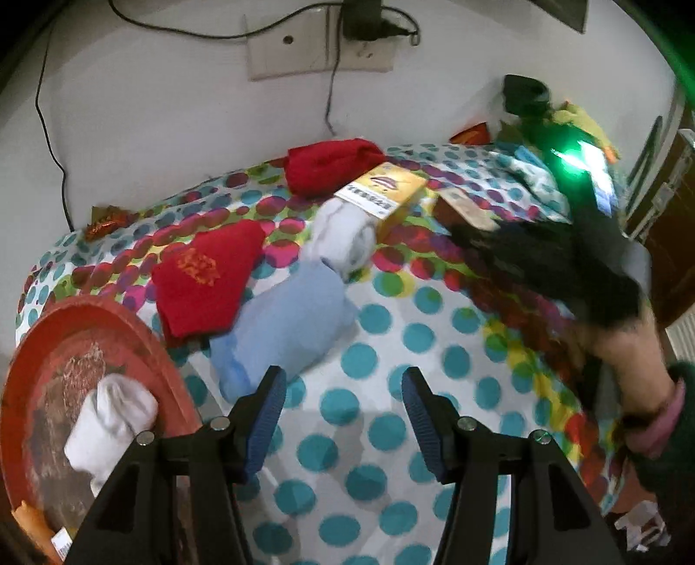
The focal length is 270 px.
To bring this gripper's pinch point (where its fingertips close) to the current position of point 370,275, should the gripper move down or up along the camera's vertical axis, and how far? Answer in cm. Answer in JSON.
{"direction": "up", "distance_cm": 5.4}

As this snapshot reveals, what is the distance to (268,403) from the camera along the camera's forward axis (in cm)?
8.5

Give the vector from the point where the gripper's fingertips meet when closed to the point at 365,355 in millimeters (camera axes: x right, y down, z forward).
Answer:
(15, 2, 42)

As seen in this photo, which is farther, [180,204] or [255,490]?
[180,204]

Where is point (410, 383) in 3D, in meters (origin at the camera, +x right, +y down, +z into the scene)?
(0.026, 0.033, 0.099)

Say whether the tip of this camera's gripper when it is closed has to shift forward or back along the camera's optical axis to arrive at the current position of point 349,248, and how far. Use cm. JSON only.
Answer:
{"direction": "forward", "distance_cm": 4.0}

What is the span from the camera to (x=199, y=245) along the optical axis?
164 millimetres

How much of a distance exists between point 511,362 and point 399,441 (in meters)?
0.105

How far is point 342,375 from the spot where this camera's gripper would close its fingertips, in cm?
3.7

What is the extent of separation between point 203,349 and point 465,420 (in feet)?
0.553

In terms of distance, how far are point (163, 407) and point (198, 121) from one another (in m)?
0.277

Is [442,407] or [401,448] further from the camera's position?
[401,448]

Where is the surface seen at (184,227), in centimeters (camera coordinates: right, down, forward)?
(-16.2, -7.3, 23.1)

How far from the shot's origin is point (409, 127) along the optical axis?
31.4 cm

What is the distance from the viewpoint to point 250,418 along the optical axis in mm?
74

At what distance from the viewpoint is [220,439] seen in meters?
0.062

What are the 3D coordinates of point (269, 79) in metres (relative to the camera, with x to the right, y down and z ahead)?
(-0.078, -0.233, 0.203)

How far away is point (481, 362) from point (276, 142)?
1.025 feet

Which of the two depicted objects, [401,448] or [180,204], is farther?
[180,204]

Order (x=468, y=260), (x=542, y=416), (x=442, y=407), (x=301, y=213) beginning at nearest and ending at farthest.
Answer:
1. (x=442, y=407)
2. (x=542, y=416)
3. (x=468, y=260)
4. (x=301, y=213)

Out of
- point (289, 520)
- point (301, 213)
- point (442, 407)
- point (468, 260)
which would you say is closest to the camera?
point (442, 407)

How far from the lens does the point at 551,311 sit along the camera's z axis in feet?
0.636

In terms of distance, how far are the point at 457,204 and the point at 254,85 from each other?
0.795ft

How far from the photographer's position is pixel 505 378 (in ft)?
0.535

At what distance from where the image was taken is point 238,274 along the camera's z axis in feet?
0.567

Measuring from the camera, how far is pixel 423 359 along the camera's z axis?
0.171 m

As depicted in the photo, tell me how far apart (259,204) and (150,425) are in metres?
0.219
